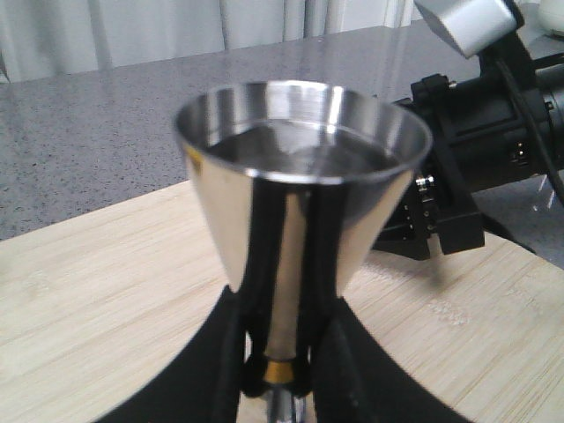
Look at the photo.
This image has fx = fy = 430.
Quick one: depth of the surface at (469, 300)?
0.234 m
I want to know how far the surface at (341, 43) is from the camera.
0.725 m
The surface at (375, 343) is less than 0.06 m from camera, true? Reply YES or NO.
NO
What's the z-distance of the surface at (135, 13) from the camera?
0.575 m
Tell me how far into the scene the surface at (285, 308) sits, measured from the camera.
0.085 m
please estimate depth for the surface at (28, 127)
0.414 m
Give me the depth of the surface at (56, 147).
0.385 m
